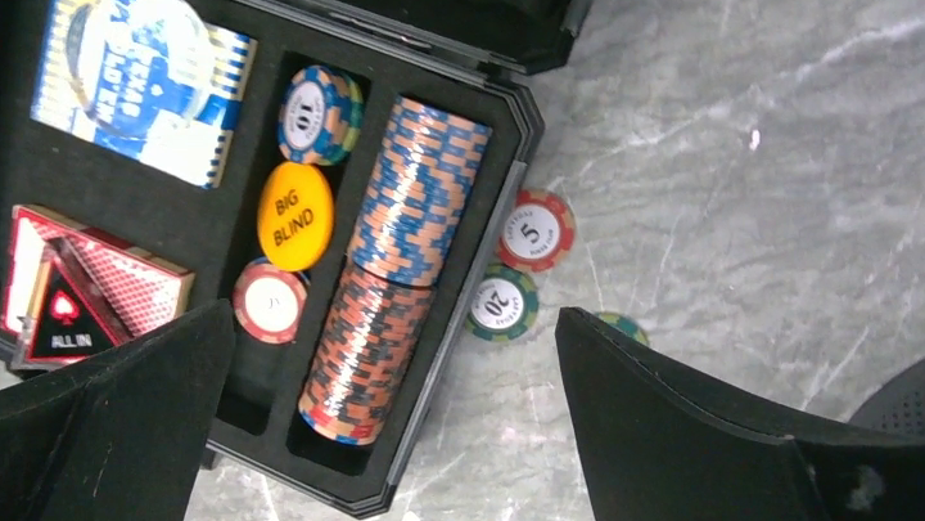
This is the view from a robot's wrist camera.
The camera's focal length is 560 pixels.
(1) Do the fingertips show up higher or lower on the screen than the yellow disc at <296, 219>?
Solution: lower
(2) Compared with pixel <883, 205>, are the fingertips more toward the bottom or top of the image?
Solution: bottom
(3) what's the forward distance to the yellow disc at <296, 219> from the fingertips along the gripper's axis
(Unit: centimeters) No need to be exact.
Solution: 8
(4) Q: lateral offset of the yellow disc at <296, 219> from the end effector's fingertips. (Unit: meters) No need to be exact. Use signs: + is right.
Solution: -0.05
